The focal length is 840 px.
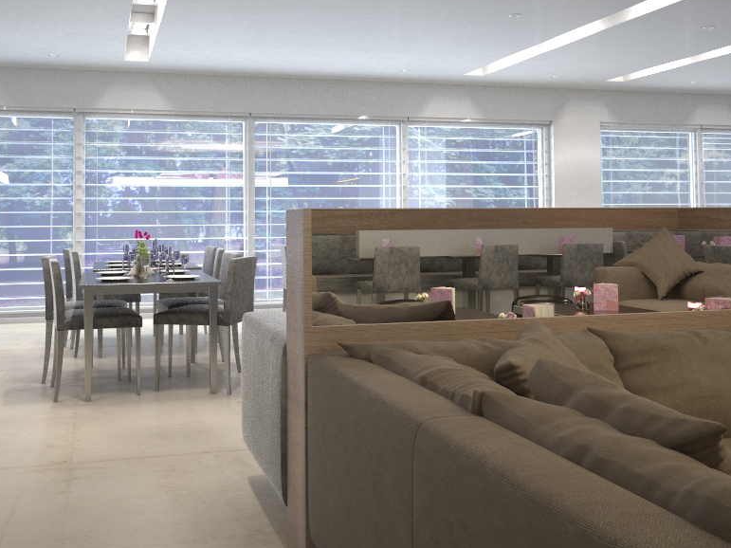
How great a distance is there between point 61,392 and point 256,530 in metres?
2.54

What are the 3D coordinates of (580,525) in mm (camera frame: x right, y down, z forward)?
(251, 293, 1034)

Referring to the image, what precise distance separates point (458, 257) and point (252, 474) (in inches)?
54.8

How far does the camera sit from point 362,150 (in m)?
9.23

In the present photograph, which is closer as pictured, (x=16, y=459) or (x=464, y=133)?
(x=16, y=459)

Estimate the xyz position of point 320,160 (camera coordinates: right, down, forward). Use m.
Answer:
(-0.49, -1.24, 9.09)

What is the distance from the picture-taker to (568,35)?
23.6 feet

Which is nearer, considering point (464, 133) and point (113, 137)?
point (113, 137)

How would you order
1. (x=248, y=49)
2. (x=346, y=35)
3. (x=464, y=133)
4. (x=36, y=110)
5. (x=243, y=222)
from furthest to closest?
(x=464, y=133), (x=243, y=222), (x=36, y=110), (x=248, y=49), (x=346, y=35)

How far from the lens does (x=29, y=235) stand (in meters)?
8.23

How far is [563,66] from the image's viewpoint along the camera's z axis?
835cm

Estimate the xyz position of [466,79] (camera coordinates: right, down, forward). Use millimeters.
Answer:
(1107, -2115, 9009)

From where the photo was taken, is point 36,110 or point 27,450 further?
point 36,110

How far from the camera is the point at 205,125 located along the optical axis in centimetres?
868

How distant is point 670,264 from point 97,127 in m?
6.83

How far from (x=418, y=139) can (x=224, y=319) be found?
516 centimetres

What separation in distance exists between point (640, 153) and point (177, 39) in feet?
19.9

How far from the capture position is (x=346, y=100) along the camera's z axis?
8.97 m

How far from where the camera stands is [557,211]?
2520mm

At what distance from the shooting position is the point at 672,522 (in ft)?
3.33

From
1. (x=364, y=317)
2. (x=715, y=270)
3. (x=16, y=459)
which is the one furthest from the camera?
(x=16, y=459)

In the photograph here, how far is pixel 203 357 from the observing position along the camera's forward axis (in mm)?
6041

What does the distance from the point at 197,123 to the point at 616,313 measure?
22.2 ft
